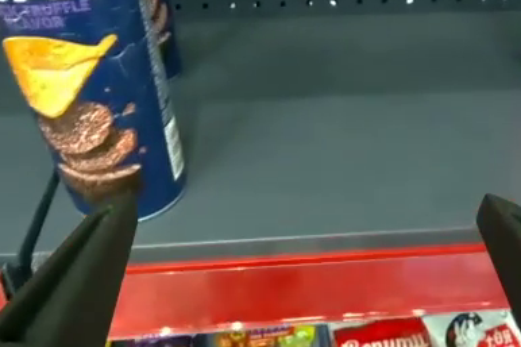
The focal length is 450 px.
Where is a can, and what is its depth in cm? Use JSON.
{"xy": [76, 29], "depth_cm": 16.7}
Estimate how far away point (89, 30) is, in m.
0.17
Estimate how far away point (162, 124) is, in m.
0.21
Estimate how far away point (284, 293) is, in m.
0.23
